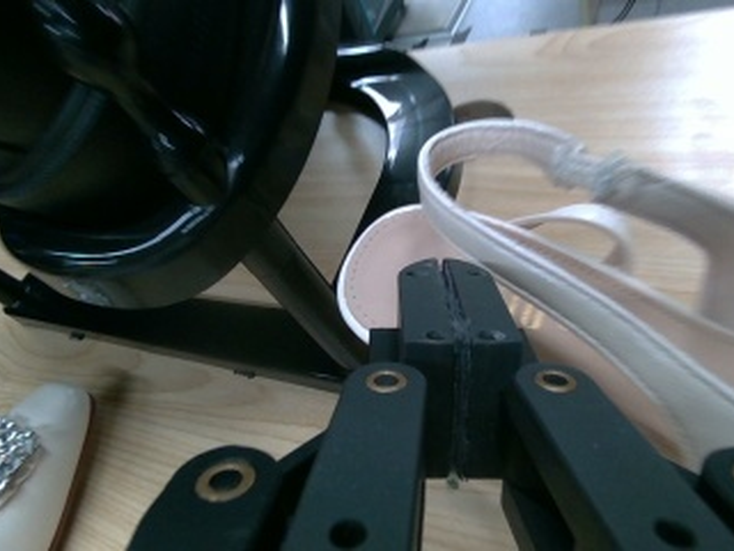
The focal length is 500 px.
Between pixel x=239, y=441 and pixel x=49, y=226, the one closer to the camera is pixel x=49, y=226.
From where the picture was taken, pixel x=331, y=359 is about 20 cm away.
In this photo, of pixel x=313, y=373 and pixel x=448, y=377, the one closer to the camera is pixel x=448, y=377.
